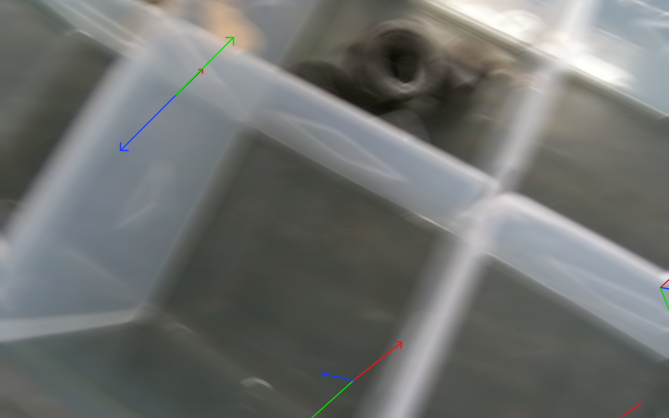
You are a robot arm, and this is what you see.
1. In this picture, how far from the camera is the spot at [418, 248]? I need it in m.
0.123 m
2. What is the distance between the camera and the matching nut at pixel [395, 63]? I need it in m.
0.117 m
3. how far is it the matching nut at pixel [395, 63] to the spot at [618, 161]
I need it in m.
0.076 m
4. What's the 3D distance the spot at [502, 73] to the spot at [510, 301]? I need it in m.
0.068 m
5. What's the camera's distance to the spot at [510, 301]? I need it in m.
0.117 m
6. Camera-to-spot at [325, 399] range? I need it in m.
0.121 m
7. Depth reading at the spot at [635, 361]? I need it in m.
0.110 m
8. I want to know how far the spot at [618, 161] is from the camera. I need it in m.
0.118 m
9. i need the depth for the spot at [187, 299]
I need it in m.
0.130 m
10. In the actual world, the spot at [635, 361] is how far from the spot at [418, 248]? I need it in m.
0.067 m
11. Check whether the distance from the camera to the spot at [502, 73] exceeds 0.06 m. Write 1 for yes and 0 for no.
1
